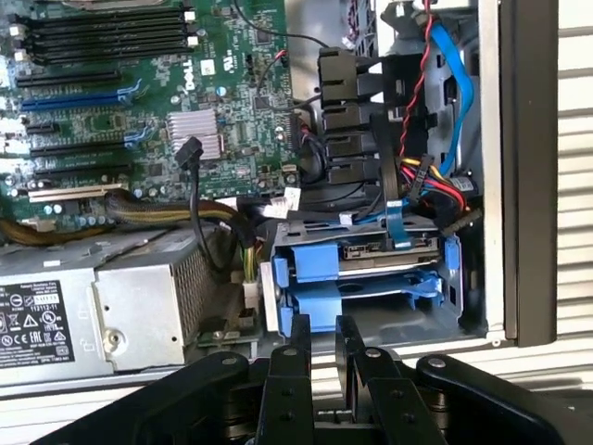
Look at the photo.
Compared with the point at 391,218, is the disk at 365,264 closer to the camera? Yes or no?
no
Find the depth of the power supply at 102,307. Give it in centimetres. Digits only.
21.3
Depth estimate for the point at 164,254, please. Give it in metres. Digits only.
0.238
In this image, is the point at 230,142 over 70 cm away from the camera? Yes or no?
no
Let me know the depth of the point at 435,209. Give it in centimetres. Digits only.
26.4
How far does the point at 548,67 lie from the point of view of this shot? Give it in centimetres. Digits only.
19.6
